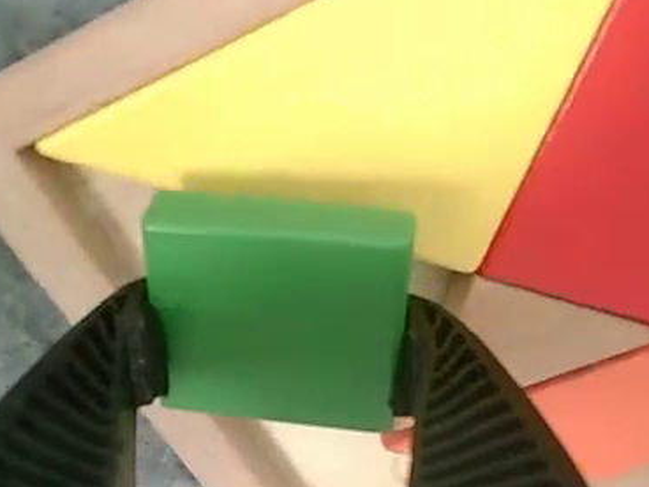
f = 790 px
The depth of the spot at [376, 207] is 13 cm.
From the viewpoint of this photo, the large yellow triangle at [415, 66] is 12 cm away.
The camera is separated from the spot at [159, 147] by 12 cm.
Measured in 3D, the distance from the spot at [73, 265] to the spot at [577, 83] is 9 cm.
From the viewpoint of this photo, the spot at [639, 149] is 12 cm away.
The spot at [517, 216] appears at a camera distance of 13 cm.
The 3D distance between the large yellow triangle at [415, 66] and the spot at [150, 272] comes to 5 cm.
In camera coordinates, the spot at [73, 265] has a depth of 13 cm.
